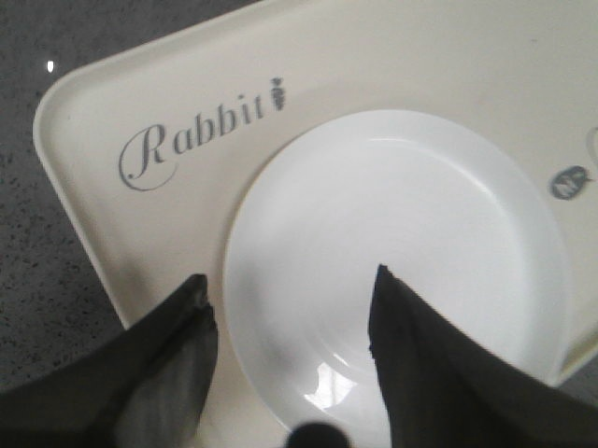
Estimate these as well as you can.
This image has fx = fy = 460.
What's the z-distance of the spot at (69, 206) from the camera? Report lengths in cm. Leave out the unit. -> 21.6
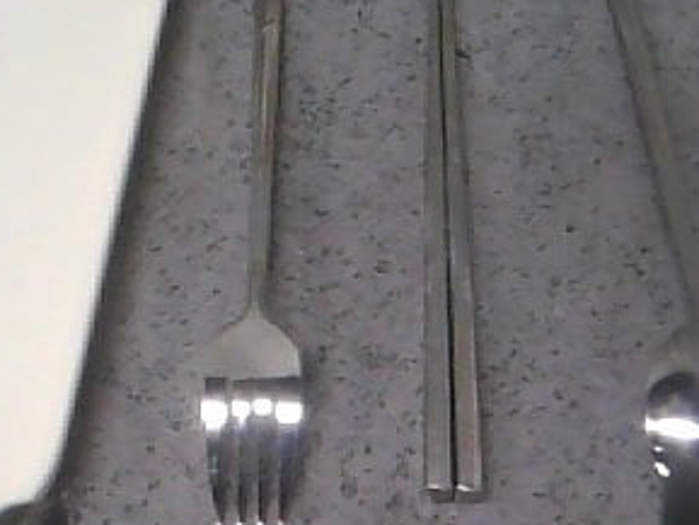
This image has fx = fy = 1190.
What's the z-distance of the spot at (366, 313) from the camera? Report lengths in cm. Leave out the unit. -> 31.3
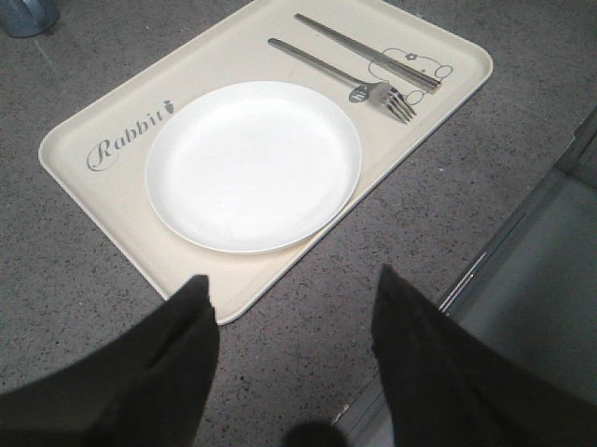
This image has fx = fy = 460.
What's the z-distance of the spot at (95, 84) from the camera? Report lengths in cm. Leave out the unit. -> 48.5
